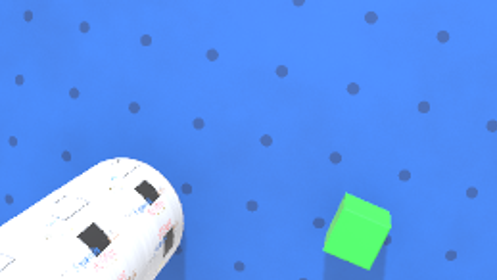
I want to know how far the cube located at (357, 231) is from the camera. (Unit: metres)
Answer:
0.234 metres.
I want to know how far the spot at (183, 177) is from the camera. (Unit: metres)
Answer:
0.265 metres.
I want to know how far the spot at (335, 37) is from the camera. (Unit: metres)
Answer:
0.239 metres.
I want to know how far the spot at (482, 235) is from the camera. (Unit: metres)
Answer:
0.245 metres.
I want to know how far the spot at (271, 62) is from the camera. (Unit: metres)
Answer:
0.247 metres.
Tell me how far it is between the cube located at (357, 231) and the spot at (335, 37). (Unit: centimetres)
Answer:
7.7 centimetres.
